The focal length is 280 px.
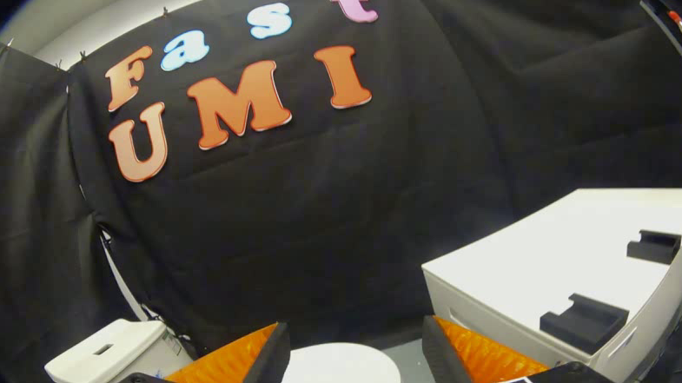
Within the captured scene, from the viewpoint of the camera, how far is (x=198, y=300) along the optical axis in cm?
118.3

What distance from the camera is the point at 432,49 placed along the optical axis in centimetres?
122.3

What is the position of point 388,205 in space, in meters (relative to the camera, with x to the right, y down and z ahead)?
(0.206, 0.067, 1.218)

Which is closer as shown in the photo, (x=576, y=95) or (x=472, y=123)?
(x=576, y=95)

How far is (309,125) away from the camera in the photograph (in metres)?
1.174

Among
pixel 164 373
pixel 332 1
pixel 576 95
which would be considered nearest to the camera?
pixel 164 373

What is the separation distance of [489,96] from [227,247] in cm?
144.0

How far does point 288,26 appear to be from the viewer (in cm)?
116.8

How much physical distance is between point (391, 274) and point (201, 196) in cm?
93.0

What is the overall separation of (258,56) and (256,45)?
0.274ft

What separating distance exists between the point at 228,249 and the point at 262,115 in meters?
0.676

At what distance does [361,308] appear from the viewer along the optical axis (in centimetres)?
121.6

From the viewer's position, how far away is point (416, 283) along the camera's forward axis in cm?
123.6

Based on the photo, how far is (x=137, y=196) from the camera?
1.115 meters

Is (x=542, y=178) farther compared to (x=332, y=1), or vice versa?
(x=332, y=1)

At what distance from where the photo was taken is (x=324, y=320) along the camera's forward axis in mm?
1205

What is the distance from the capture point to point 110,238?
1102mm

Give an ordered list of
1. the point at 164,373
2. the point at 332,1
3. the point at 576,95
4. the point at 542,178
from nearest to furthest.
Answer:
the point at 164,373
the point at 576,95
the point at 542,178
the point at 332,1

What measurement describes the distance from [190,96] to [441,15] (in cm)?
135.2

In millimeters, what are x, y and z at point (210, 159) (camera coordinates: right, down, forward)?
(-558, -166, 1127)

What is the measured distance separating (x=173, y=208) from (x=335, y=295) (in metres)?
0.868

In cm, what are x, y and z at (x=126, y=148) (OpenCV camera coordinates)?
(-104.7, -26.7, 108.7)
